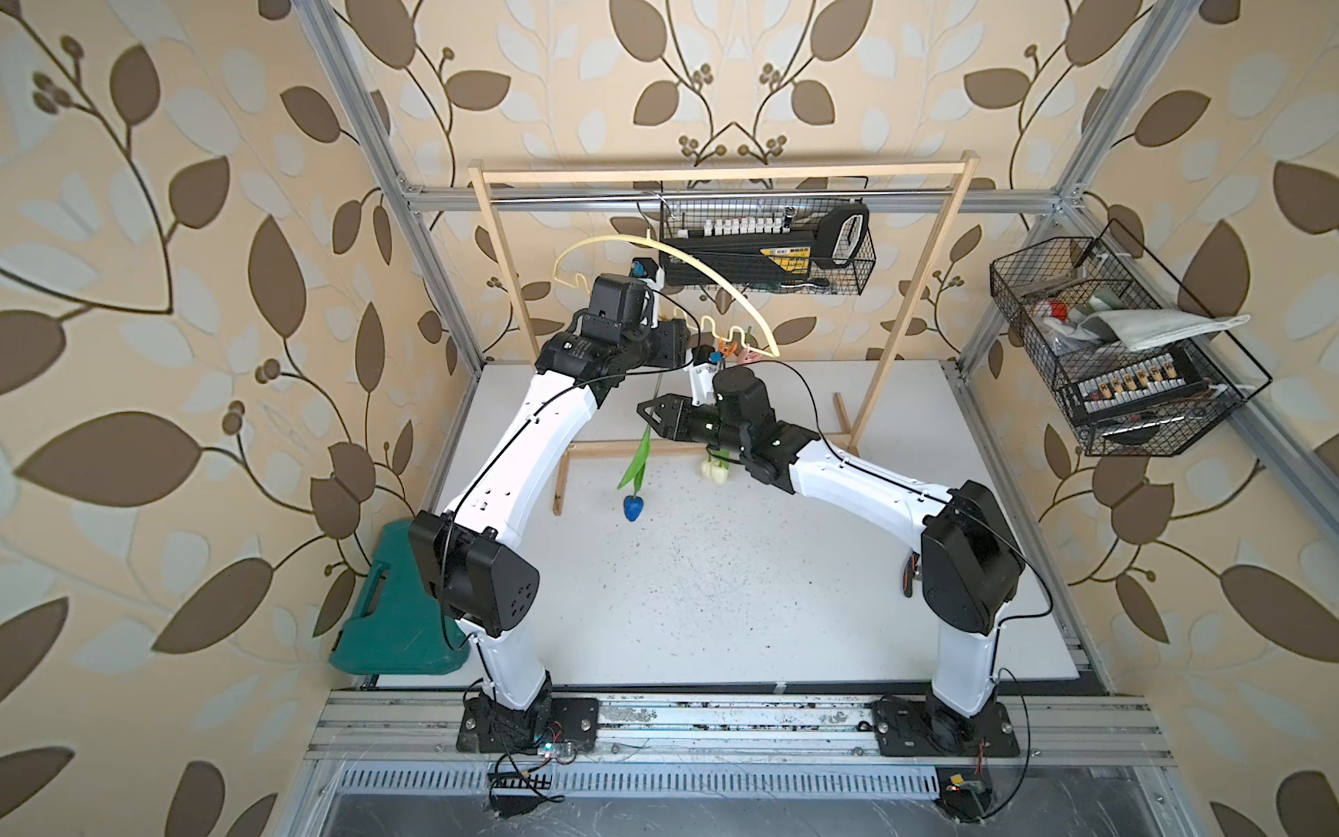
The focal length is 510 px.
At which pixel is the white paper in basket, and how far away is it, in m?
(1139, 328), 0.645 m
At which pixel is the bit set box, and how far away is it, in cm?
(1167, 376), 66.3 cm
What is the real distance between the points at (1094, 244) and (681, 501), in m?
0.82
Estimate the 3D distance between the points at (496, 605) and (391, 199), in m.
0.81
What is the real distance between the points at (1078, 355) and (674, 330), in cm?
56.1
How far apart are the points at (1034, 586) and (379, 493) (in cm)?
116.2
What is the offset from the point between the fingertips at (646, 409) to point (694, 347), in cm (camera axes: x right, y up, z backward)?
7.6, 9.4, 4.7
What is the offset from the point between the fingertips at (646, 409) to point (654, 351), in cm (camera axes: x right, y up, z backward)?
2.2, 7.6, 13.3
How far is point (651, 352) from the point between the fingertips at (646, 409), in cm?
16.2
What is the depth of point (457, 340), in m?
1.19
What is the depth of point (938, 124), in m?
0.84
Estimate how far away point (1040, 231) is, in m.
0.97
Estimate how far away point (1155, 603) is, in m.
0.77
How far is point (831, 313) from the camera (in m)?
1.16
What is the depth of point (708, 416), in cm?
73.4
